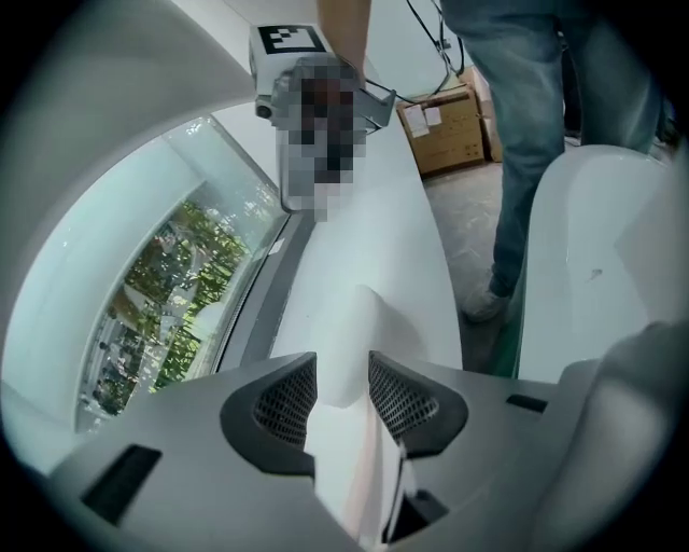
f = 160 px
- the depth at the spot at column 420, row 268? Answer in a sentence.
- The spot at column 420, row 268 appears at a camera distance of 21.5 cm.
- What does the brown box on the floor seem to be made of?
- It seems to be made of cardboard.
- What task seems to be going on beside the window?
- Someone seems to be using hand-held grippers to handle a white object on a white surface.
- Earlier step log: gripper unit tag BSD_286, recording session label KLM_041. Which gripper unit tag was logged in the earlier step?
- BSD_286
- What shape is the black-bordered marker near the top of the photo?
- It is roughly square, with a blocky black and white pattern.
